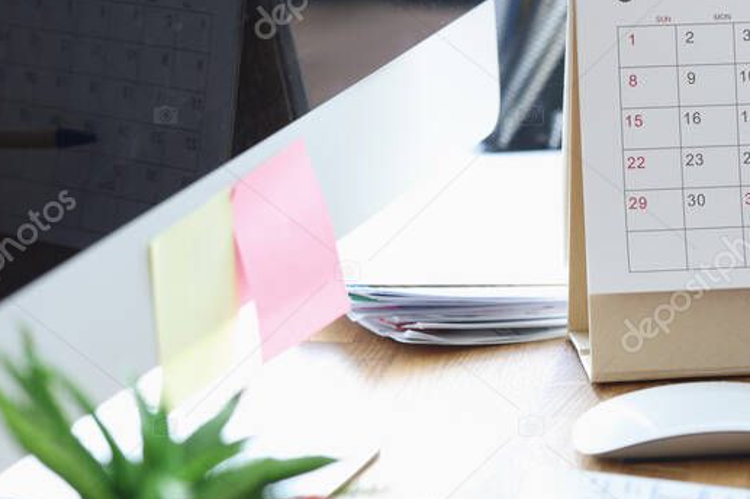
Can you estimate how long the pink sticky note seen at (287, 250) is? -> 8.0 cm
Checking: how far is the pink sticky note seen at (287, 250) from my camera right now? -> 93.8 cm
